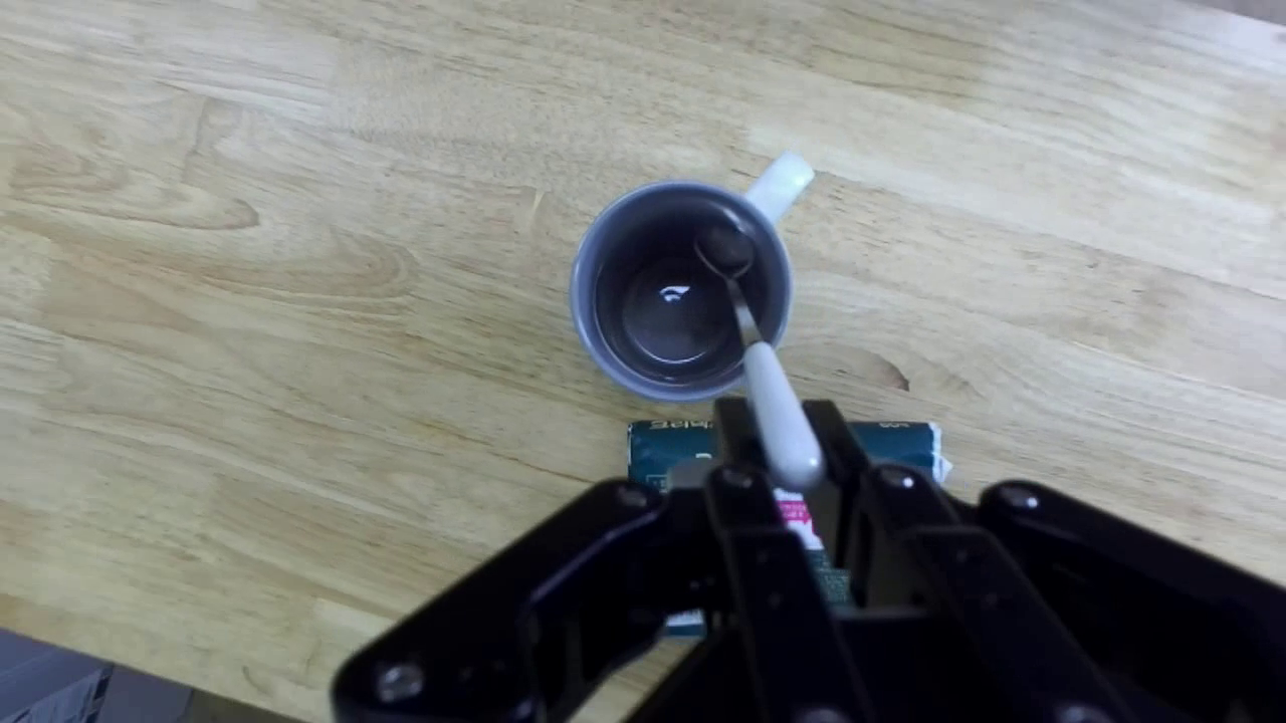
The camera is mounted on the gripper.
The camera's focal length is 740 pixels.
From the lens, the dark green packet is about 38.0 cm away.
